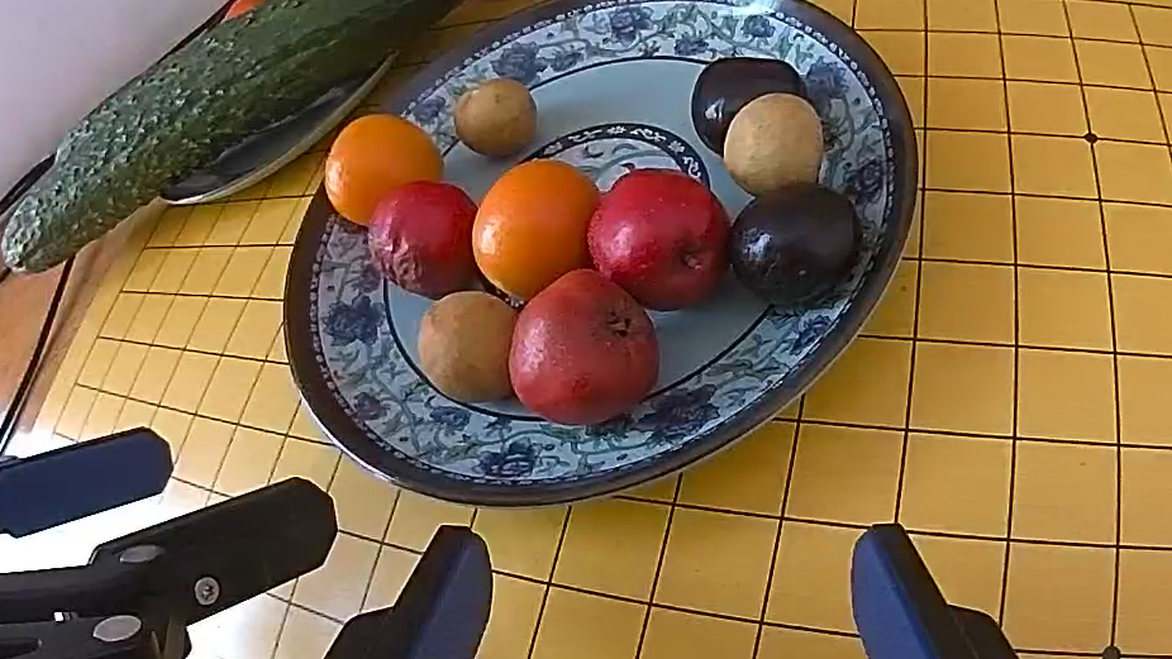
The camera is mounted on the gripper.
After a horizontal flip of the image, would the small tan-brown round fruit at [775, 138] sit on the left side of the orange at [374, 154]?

yes

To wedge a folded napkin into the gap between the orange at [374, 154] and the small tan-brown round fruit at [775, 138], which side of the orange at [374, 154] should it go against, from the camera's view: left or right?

right

